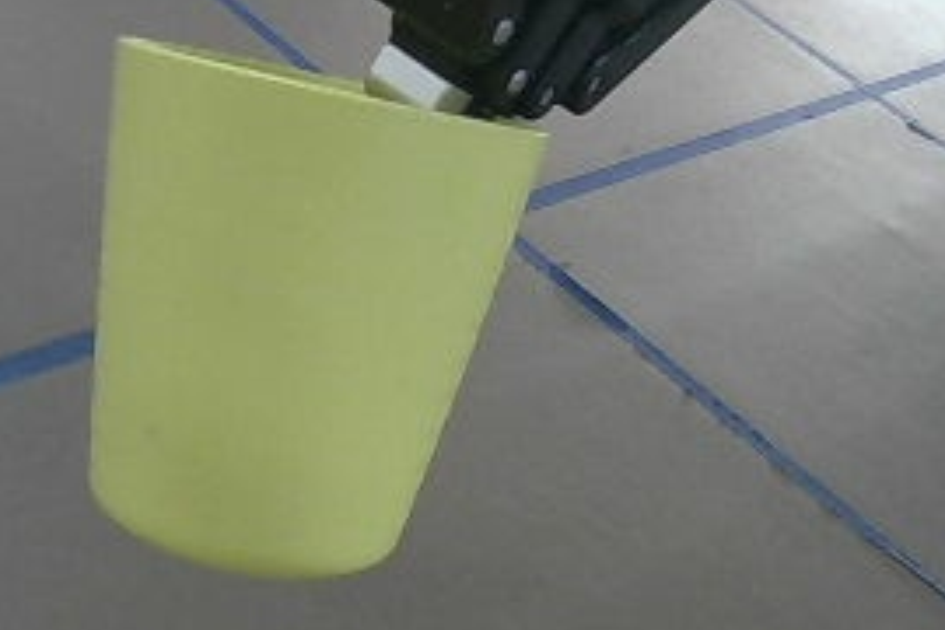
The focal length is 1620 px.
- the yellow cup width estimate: 7.1 centimetres.
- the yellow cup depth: 28.1 centimetres.
